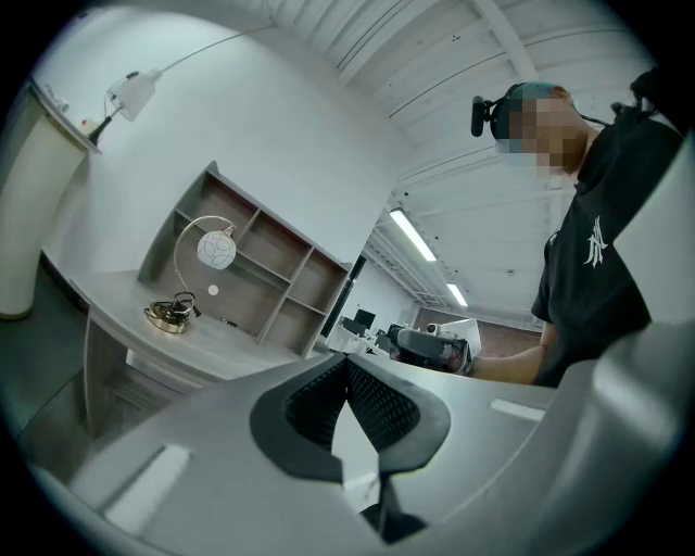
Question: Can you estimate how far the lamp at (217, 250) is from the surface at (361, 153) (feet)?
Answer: 3.9

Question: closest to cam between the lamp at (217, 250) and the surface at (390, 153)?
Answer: lamp at (217, 250)

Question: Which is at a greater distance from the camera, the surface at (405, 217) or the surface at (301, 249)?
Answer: surface at (405, 217)

